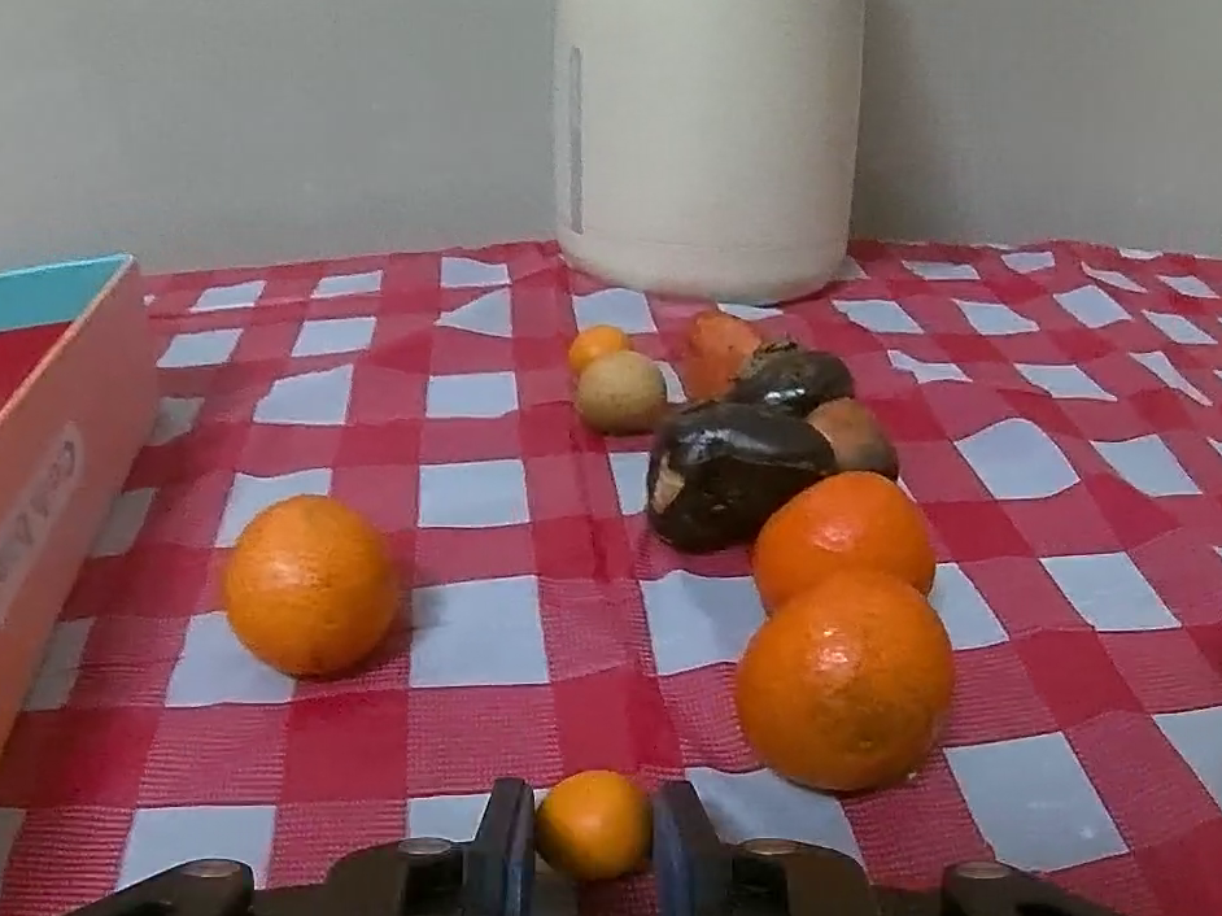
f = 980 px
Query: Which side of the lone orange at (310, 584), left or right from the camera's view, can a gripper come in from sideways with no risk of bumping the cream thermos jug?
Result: Left
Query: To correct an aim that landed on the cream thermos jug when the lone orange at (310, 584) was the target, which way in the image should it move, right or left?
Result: Left
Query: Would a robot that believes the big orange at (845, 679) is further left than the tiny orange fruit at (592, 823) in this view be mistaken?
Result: Yes
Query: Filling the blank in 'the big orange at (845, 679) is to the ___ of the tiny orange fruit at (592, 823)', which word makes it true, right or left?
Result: Right
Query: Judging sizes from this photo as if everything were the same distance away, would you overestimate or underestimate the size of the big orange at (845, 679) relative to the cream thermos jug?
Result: Overestimate
